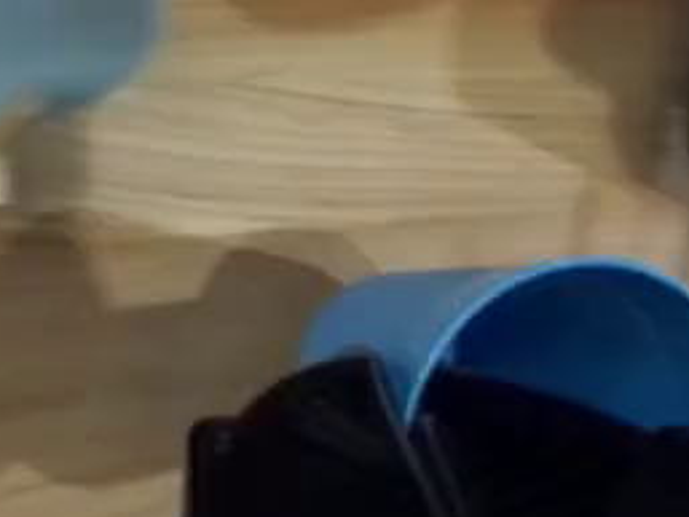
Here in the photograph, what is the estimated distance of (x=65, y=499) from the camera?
26.0 cm

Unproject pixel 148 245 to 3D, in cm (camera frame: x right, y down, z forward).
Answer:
(-5.7, -0.4, 28.1)

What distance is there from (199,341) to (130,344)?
2.2cm

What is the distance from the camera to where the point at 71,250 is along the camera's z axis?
0.267m

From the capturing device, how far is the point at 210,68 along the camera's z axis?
0.296 m

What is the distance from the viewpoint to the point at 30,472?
255 mm

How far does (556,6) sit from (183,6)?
147 millimetres

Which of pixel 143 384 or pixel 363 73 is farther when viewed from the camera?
pixel 363 73

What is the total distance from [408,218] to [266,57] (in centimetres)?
7.1

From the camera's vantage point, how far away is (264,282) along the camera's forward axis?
30.1 centimetres

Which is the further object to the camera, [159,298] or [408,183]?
[408,183]

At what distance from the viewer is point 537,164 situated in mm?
364

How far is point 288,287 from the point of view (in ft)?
1.002

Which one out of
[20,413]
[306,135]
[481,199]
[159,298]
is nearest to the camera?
[20,413]

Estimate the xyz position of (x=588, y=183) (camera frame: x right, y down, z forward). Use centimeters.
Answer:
(8.6, -2.6, 37.7)

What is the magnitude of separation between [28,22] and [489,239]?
7.79 inches

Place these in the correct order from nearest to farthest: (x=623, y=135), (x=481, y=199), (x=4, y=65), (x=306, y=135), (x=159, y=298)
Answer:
(x=4, y=65), (x=159, y=298), (x=306, y=135), (x=481, y=199), (x=623, y=135)

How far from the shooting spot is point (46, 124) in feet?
0.875

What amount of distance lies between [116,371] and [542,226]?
0.548 feet

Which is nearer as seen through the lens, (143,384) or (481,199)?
(143,384)

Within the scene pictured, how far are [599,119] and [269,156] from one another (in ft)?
0.454

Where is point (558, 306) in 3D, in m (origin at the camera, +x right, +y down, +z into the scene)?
(0.048, 0.012, 0.238)

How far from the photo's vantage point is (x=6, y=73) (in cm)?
21.0
